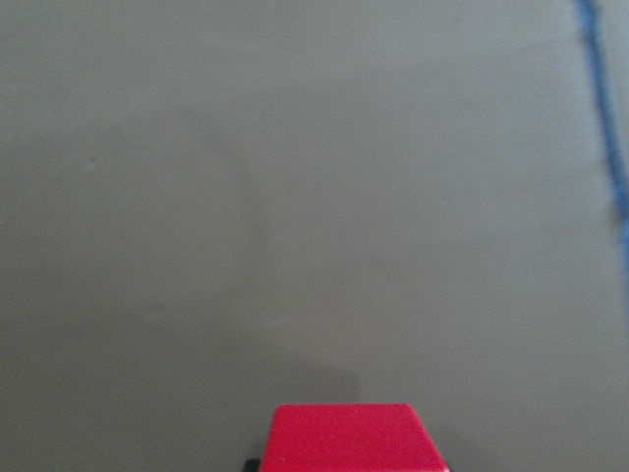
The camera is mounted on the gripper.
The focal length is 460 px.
- Tell me the distance from the camera to the spot at pixel x=1, y=261.
- 206mm, roughly.
- Please report the distance between the lens and the spot at pixel x=461, y=380.
- Approximately 216mm.
- depth of the spot at pixel x=120, y=318
- The spot at pixel x=120, y=318 sits about 205mm away.
- From the camera's point of view, which is nearer: the spot at pixel x=306, y=435 or the spot at pixel x=281, y=59?
- The spot at pixel x=306, y=435 is closer.
- please estimate depth for the spot at pixel x=521, y=456
- Somewhere near 214mm.
